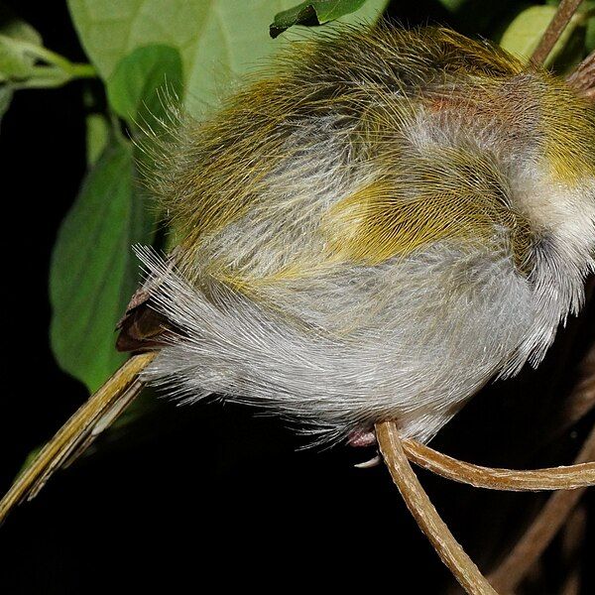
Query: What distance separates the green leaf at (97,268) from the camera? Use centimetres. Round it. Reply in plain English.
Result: Depth: 20cm.
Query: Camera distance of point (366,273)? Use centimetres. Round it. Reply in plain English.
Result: Approximately 14cm.
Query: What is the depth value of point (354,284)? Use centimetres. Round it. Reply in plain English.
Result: I'd estimate 14cm.
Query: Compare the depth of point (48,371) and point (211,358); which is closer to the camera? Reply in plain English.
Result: I'd say point (211,358).
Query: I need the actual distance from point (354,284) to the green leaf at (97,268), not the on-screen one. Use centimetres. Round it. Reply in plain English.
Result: Roughly 7cm in a straight line.
